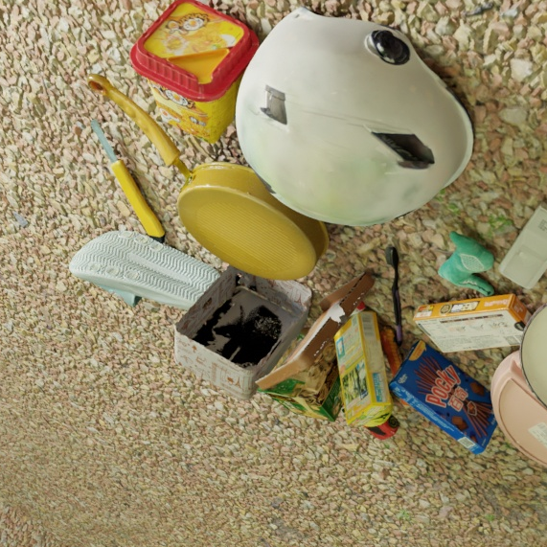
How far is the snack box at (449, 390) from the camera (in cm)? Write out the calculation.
Edges: (402, 363), (494, 430)
Actual span ≈ 15.7 cm
Apparent span = √((494 − 402)² + (430 − 363)²) = 114 px
Focal length ≈ 880 px
Depth = focal length × actual span ÷ apparent span = 880 × 15.7 ÷ 114 = 121.2 cm
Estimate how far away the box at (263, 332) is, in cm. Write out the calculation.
Edges: (228, 393), (369, 273)
Actual span ≈ 25.3 cm
Apparent span = √((369 − 228)² + (393 − 273)²) = 185 px
Depth = focal length × actual span ÷ apparent span = 880 × 25.3 ÷ 185 = 120.3 cm
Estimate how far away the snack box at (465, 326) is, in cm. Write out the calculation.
Edges: (420, 328), (530, 314)
Actual span ≈ 14.1 cm
Apparent span = √((530 − 420)² + (328 − 314)²) = 111 px
Depth = focal length × actual span ÷ apparent span = 880 × 14.1 ÷ 111 = 111.8 cm
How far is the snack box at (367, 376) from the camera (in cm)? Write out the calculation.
Edges: (355, 311), (370, 427)
Actual span ≈ 16.2 cm
Apparent span = √((370 − 355)² + (427 − 311)²) = 117 px
Depth = focal length × actual span ÷ apparent span = 880 × 16.2 ÷ 117 = 121.8 cm
